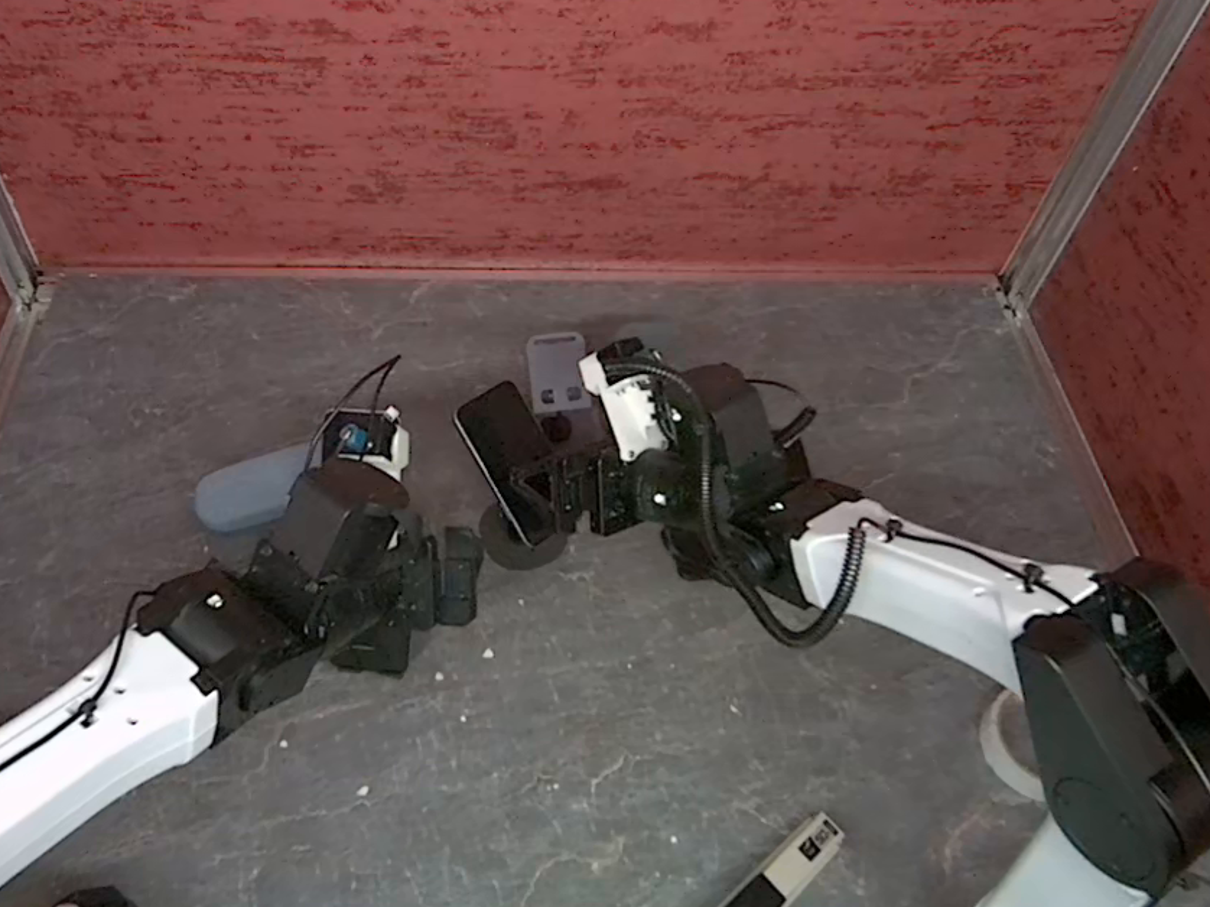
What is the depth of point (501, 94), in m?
1.055
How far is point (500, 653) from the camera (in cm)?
94.0
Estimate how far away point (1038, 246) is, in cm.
120.4
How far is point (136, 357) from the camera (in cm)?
115.6
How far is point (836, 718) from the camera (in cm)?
90.6
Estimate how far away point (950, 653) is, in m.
0.572
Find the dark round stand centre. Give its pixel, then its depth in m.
(500, 536), 0.978 m
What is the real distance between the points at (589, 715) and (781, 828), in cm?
17.6
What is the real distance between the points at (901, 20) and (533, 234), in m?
0.442
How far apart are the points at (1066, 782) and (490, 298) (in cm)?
81.7
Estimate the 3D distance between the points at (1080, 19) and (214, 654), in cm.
98.2
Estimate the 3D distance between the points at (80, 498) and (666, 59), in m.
0.728
